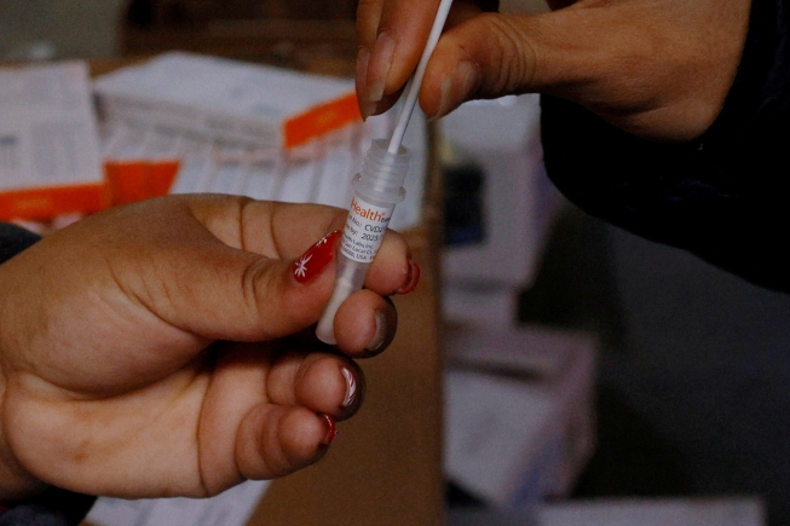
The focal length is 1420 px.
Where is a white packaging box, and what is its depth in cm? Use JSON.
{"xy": [229, 102], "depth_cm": 64.3}
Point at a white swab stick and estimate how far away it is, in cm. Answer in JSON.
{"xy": [422, 63], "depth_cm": 39.8}
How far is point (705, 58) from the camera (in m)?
0.458
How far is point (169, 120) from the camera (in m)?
0.653
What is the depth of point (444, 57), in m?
0.394
